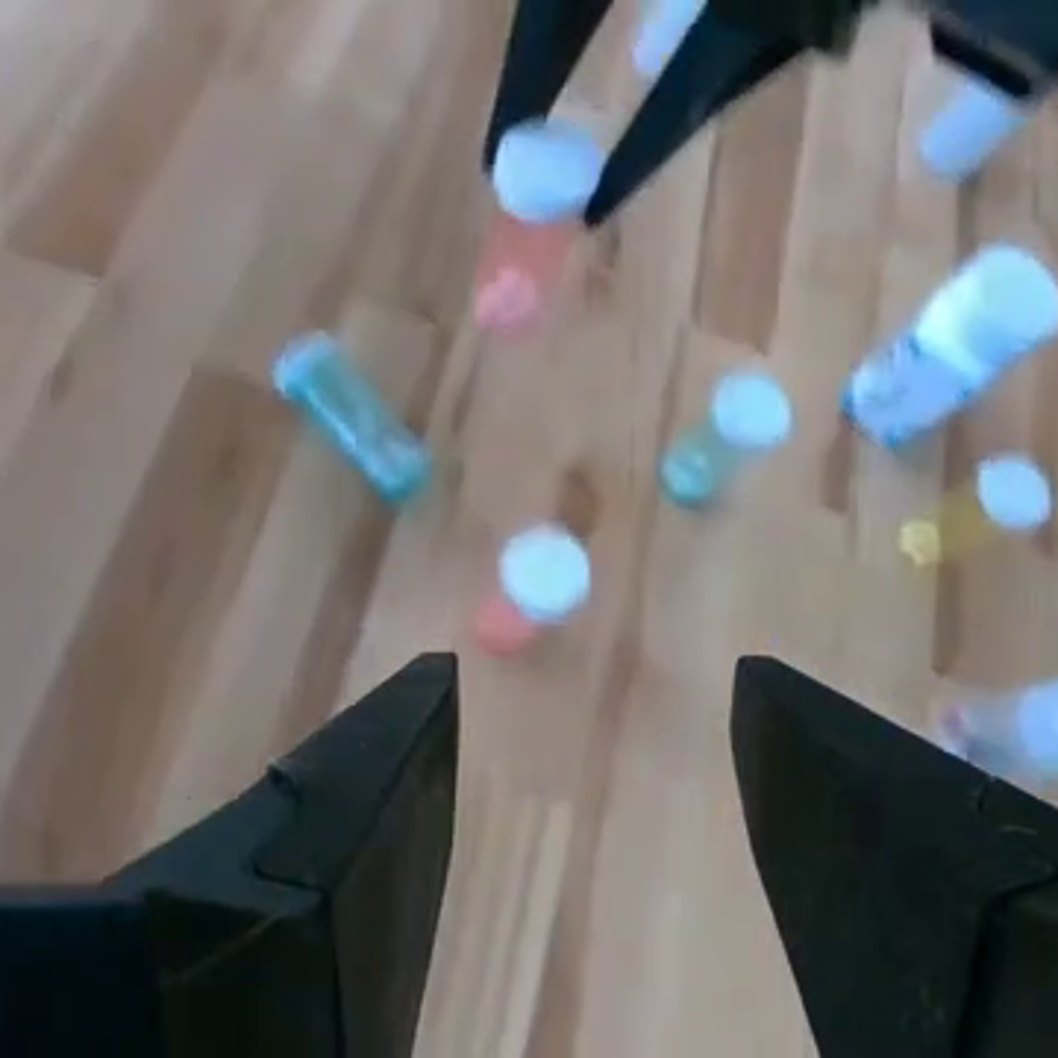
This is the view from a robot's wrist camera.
(1) Going straight to the white-capped vial seen at (745,427) from the white bottle seen at (985,321), does the wrist move toward the image's right or left side?
Solution: Left.
(2) If the camera panned left, would the white bottle seen at (985,321)'s distance from the centre of the view grow?
Solution: Yes.
(3) To approach the white-capped vial seen at (745,427), should a gripper at the image's centre head left or right in the picture?
Solution: Right.
